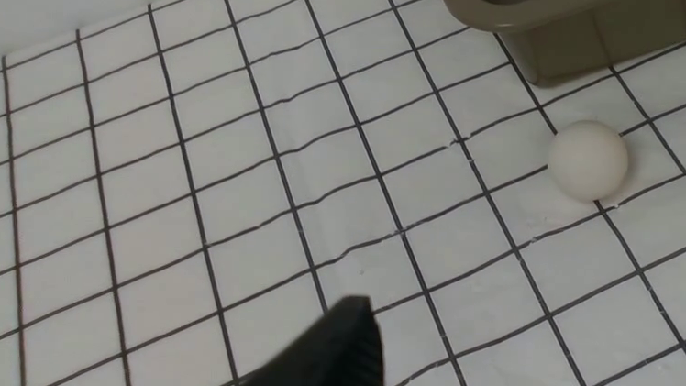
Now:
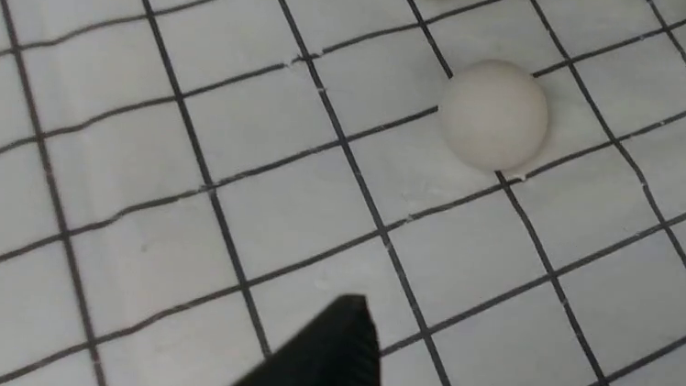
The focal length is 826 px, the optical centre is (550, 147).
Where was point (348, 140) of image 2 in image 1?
[489, 192]
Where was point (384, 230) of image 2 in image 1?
[517, 249]
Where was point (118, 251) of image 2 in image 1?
[345, 275]
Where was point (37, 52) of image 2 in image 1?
[289, 156]
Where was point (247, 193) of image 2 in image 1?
[425, 233]
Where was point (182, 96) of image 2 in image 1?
[381, 175]
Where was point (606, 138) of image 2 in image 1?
[680, 172]
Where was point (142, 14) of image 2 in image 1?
[353, 124]
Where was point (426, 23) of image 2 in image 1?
[542, 106]
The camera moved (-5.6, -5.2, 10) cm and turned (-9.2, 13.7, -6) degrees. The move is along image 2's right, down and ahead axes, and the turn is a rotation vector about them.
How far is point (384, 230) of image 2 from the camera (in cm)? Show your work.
Same point in image 1: (517, 249)
Lens distortion: small
With the camera's turn undone = (517, 249) rotated by (9.2, -13.7, 6) degrees = (310, 102)
Disparity in y = 102 - 230 = -128 px
Pixels from centre = 102 - 147 = -45 px
Depth = (focal length * move down - pixels from centre * move ahead) / disparity = (826 * (-5.2) - (-45) * 10) / (-128) = (-4295.2 - (-450)) / (-128) = -3845.2 / (-128) = 30.0 cm
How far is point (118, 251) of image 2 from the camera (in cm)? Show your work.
Same point in image 1: (345, 275)
Lens distortion: small
With the camera's turn undone = (345, 275) rotated by (9.2, -13.7, 6) degrees = (114, 112)
Disparity in y = 112 - 251 = -139 px
Pixels from centre = 112 - 147 = -35 px
Depth = (focal length * move down - pixels from centre * move ahead) / disparity = (826 * (-5.2) - (-35) * 10) / (-139) = (-4295.2 - (-350)) / (-139) = -3945.2 / (-139) = 28.4 cm
